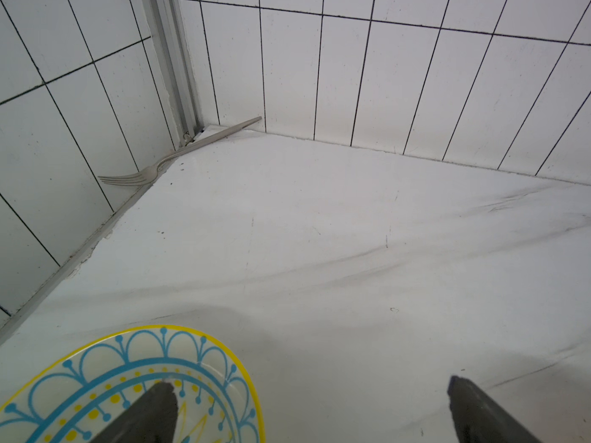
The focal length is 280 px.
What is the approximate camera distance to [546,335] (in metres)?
0.235

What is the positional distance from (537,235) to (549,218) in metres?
0.053

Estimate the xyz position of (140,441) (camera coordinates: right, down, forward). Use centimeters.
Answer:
(-4.2, 5.6, 7.6)

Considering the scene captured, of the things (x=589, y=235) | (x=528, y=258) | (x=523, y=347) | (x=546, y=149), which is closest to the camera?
(x=523, y=347)

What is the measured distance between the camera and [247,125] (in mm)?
486

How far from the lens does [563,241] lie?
1.065 ft

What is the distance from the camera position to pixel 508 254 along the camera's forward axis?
0.301m

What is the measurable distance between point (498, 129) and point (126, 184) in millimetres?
530

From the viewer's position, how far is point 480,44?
362 millimetres

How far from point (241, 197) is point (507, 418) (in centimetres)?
32.0

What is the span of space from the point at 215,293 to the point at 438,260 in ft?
0.728

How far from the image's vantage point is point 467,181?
41.2 centimetres

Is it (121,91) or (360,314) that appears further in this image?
(121,91)

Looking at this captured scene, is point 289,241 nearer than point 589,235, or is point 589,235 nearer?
point 289,241

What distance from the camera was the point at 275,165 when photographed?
41.6 cm

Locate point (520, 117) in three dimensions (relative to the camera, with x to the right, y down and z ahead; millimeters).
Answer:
(317, -137, 395)

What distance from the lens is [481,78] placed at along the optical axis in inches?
15.01

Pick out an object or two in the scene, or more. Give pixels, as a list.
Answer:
- round blue-and-yellow patterned plate (227, 362)
